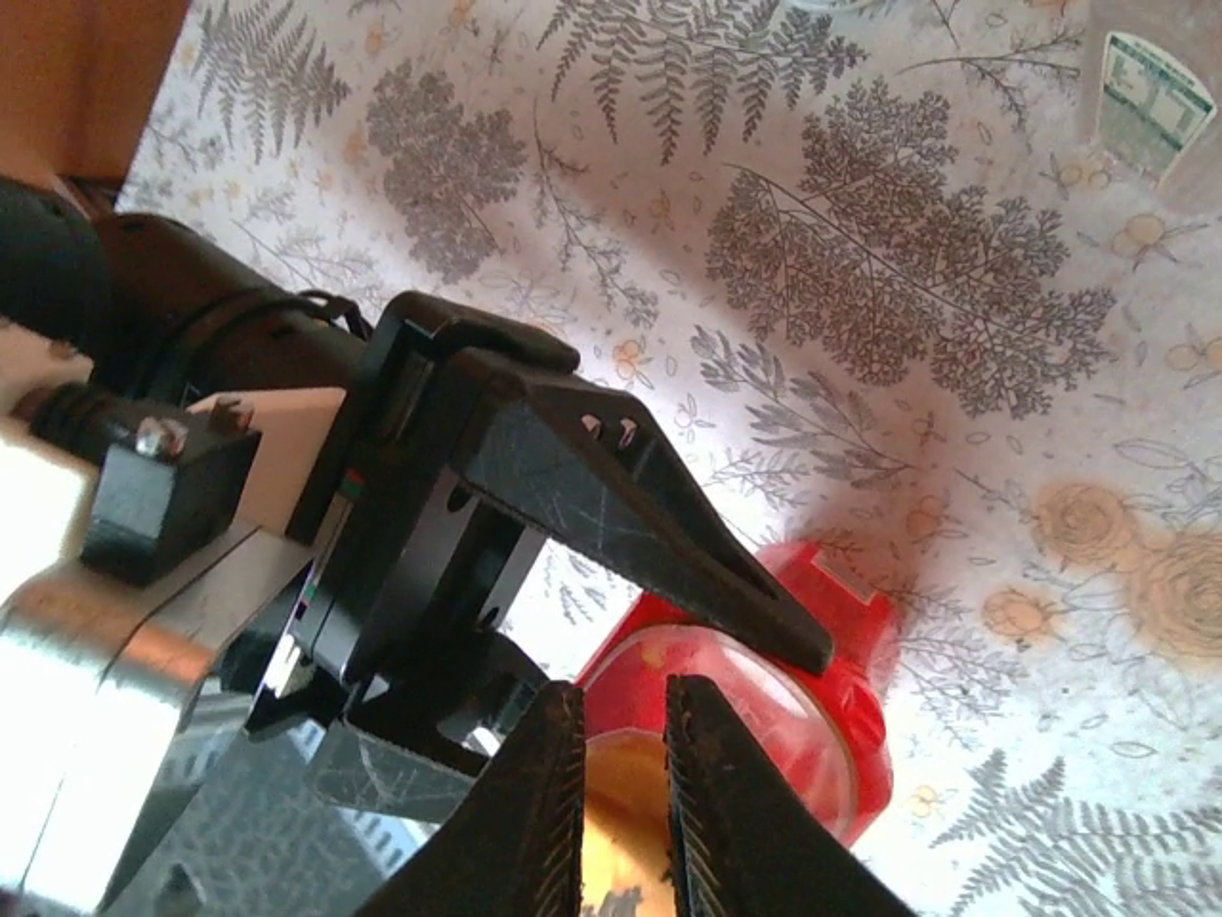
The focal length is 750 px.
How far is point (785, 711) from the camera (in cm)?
13.1
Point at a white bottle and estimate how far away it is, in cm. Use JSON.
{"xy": [1152, 65], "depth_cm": 17.4}
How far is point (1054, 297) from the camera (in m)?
0.26
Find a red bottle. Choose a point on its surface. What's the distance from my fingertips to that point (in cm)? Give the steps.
Where the fingertips would meet: at (629, 714), depth ≈ 9.6 cm
Red bottle: at (821, 730), depth ≈ 13.0 cm
Forward = object depth - fingertip depth = 13.0 - 9.6 = 3.4 cm
Right of the fingertips ≈ 3.5 cm
Down from the fingertips ≈ 1.4 cm
Straight-line distance = √(forward² + right² + down²) = √(3.4² + 3.5² + 1.4²) = 5.1 cm
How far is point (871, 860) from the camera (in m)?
0.29
